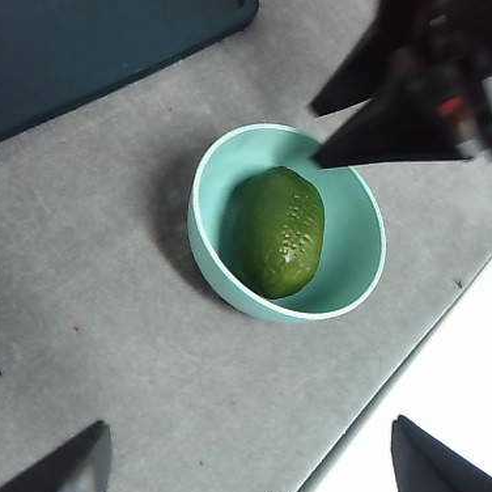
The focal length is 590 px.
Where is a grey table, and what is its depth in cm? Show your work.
Position in the image: (88, 357)
Endpoints: (7, 142), (349, 423)
Apparent size = sqrt((349 - 7)^2 + (423 - 142)^2) = 443 px
True size: about 25.9 cm
Depth = focal length * true size / apparent size = 590 * 25.9 / 443 = 34.5 cm
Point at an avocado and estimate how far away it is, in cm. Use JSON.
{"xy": [279, 230], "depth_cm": 33.8}
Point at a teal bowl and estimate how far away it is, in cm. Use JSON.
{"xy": [219, 174], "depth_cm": 35.8}
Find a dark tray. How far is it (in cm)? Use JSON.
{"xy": [62, 45], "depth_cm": 37.0}
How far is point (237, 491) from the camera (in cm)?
32.3
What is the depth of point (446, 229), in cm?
46.2
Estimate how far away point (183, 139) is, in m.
0.389
